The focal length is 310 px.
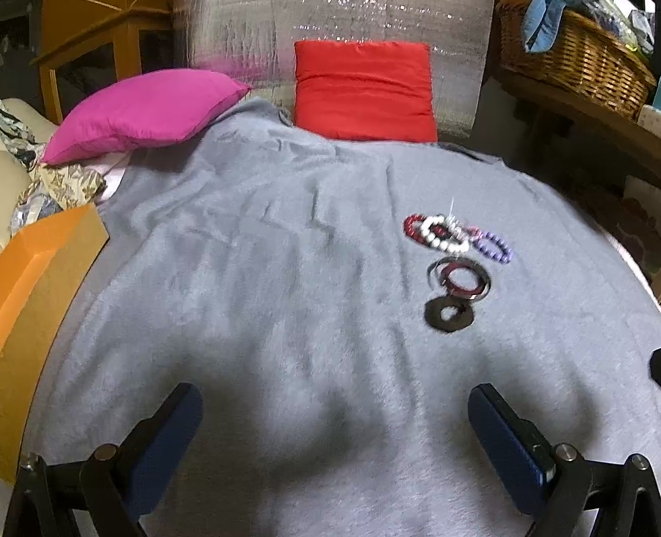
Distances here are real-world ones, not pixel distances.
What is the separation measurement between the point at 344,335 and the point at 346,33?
3.112ft

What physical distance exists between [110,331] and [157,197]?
0.953 feet

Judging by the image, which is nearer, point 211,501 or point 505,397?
point 211,501

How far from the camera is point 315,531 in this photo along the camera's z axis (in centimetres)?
14.1

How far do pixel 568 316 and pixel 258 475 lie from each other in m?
0.351

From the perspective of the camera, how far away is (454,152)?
684mm

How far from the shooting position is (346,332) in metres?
0.260

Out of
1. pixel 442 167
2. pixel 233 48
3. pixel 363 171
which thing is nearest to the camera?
pixel 363 171

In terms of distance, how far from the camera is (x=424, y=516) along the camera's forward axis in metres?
0.146

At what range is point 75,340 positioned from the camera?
233mm

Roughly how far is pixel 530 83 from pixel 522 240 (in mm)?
578

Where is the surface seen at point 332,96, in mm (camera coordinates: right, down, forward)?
(3, -477, 771)

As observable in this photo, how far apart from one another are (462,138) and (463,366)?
0.985 m

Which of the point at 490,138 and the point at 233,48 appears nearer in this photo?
the point at 233,48

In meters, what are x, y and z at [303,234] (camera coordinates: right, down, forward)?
(-0.032, -0.041, 0.369)

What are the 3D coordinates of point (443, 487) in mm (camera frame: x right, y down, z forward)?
(76, 143, 159)

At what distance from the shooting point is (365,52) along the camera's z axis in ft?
2.516

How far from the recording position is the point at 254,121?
2.023ft

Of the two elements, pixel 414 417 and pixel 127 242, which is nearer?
pixel 414 417

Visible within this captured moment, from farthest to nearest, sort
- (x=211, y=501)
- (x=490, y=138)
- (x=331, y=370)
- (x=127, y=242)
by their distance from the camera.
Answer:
(x=490, y=138)
(x=127, y=242)
(x=331, y=370)
(x=211, y=501)

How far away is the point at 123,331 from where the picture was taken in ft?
0.821

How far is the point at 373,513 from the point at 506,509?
0.316 ft

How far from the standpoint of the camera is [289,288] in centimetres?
30.2
